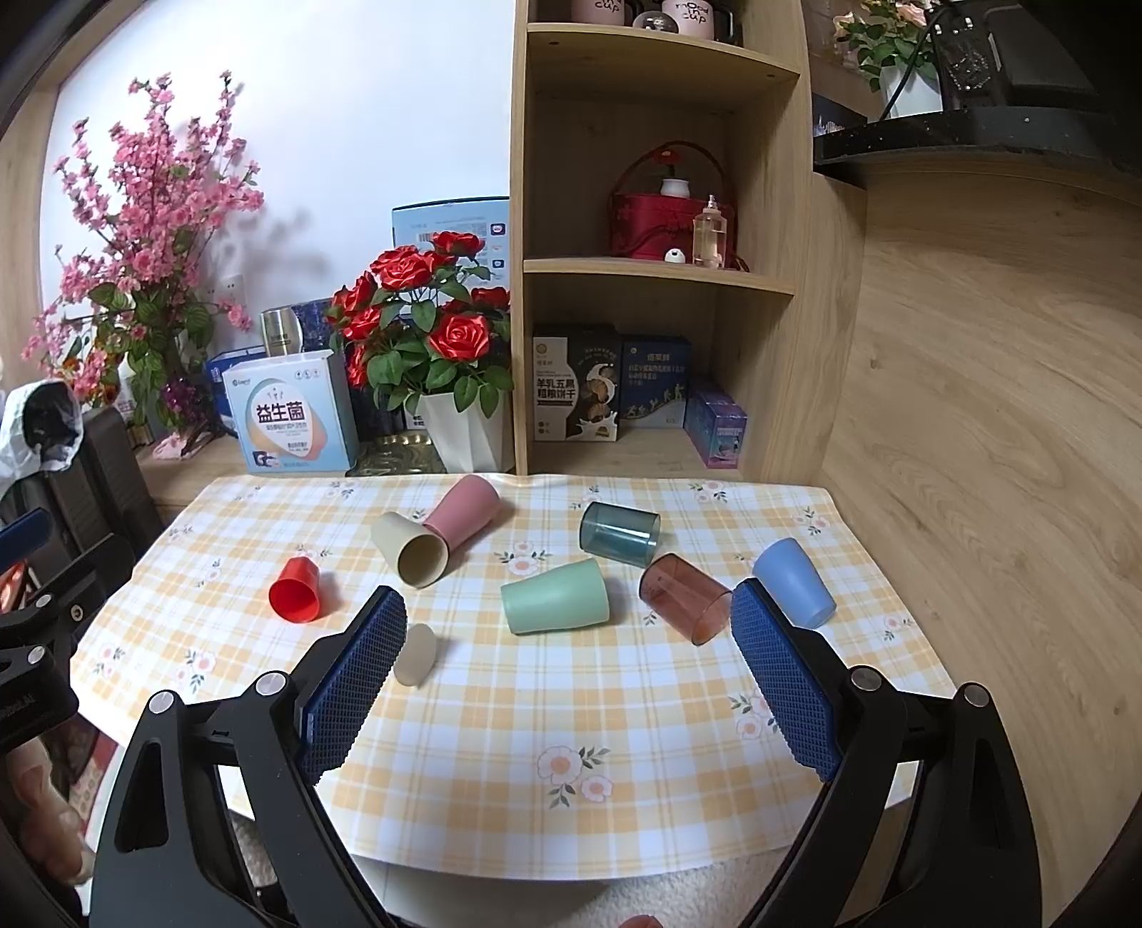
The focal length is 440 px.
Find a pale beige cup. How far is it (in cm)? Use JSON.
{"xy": [414, 549], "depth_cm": 52.2}
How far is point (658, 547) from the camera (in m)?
0.583
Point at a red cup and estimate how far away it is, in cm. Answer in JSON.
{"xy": [295, 600], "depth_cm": 45.1}
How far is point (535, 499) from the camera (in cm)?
67.6
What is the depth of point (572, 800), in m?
0.290
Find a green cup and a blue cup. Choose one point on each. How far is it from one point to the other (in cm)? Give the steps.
Green cup: pixel (564, 597), depth ~ 43.1 cm
Blue cup: pixel (783, 568), depth ~ 46.3 cm
Gap across the image ~ 25.6 cm
Depth gap = 46.3 - 43.1 = 3.2 cm
Distance = sqrt(gap across the image**2 + depth gap**2) = sqrt(25.6**2 + 3.2**2) = 25.8 cm
